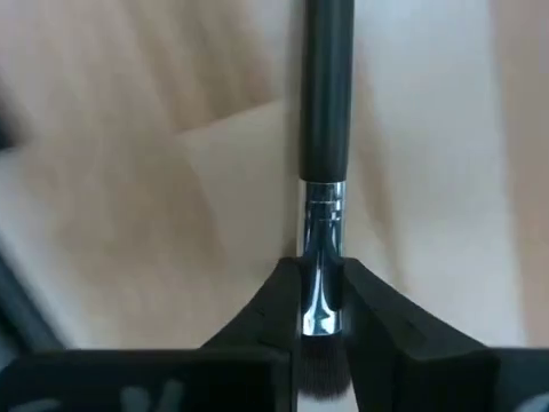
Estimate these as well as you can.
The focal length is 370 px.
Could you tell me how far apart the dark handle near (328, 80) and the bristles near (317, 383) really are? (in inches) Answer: 3.2
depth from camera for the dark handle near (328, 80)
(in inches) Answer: 3.5
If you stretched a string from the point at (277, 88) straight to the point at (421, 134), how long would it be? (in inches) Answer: 1.7
